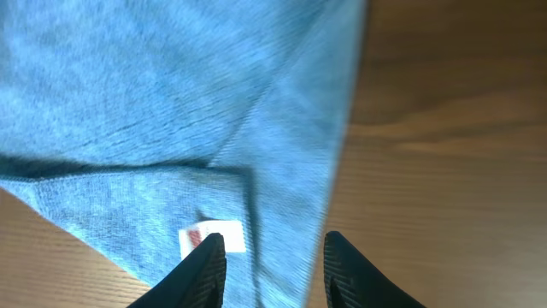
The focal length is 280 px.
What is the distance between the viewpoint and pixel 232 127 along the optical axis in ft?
0.594

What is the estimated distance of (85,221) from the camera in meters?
0.199

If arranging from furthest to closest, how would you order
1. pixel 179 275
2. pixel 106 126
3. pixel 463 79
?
1. pixel 106 126
2. pixel 463 79
3. pixel 179 275

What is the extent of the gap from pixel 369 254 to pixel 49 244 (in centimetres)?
23.2

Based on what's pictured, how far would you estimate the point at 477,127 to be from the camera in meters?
0.170

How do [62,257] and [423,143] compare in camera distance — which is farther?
[62,257]

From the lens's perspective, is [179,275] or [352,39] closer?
[179,275]

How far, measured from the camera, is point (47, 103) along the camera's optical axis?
7.42 inches

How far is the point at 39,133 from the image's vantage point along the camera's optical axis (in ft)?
0.630

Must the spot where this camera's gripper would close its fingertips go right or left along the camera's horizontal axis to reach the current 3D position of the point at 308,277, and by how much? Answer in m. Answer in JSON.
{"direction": "right", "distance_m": 0.026}

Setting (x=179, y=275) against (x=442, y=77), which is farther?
(x=442, y=77)

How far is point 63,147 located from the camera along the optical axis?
19.2 centimetres

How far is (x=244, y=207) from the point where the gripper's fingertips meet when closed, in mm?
95

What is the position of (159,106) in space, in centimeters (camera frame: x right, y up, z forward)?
(-7.4, 3.1, 18.3)

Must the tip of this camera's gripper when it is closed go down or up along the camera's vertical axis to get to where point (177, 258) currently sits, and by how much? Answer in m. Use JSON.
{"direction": "down", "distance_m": 0.041}

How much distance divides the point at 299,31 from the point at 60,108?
0.169 metres

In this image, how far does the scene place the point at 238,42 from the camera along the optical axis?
0.567 feet

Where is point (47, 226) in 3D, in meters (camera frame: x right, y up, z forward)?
(-0.165, -0.054, 0.202)

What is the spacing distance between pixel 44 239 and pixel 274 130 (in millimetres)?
190

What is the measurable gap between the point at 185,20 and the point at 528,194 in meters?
0.243

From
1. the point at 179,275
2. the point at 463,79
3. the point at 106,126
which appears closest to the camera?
the point at 179,275

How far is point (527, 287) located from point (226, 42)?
0.254 metres

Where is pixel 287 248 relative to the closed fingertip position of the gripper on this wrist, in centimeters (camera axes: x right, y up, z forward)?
(1.2, -3.1, 9.6)

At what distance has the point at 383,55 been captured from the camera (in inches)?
6.61

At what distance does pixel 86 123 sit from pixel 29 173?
5.9 centimetres

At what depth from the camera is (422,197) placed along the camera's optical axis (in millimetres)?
179

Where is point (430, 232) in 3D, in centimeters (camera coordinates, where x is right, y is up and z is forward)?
(10.5, -5.2, 18.2)
